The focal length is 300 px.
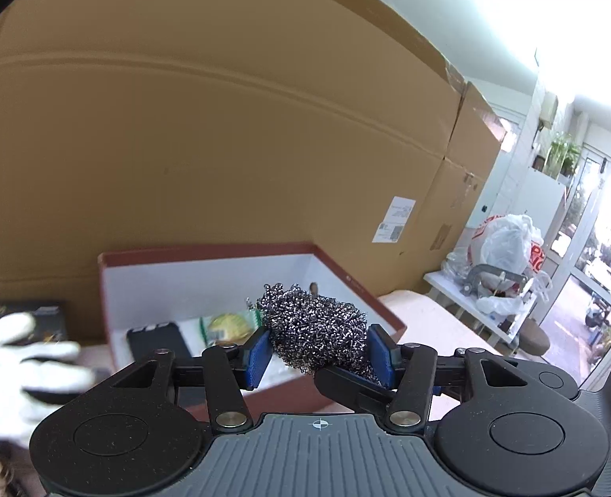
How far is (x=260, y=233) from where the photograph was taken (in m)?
0.366

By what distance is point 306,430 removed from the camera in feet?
0.181

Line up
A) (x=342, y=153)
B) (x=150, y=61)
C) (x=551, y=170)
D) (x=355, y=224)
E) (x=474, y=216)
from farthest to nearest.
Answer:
(x=551, y=170) → (x=474, y=216) → (x=355, y=224) → (x=342, y=153) → (x=150, y=61)

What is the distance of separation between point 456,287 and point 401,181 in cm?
43.1

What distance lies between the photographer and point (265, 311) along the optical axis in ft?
0.486

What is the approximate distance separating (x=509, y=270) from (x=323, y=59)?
707 millimetres

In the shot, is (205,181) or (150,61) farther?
(205,181)

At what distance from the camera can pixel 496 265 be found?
0.676 metres

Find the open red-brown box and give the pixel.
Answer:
(108,294)

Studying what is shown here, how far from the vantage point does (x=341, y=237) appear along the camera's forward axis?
45.8cm

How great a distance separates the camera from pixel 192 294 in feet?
1.118

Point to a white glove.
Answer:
(25, 362)

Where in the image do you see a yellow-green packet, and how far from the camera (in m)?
(226, 326), 0.337 m

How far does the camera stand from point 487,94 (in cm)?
198.5

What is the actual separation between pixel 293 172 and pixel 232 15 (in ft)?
0.642

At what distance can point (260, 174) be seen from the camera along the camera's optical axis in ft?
1.051

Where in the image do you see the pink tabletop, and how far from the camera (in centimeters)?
(425, 315), 56.3 centimeters

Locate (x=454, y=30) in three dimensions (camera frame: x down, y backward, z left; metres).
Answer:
(-1.599, -1.496, -1.049)

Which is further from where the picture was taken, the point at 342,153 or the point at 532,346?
the point at 532,346

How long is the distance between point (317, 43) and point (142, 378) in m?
0.332

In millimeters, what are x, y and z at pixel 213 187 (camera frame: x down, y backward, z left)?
(-64, -298, 97)
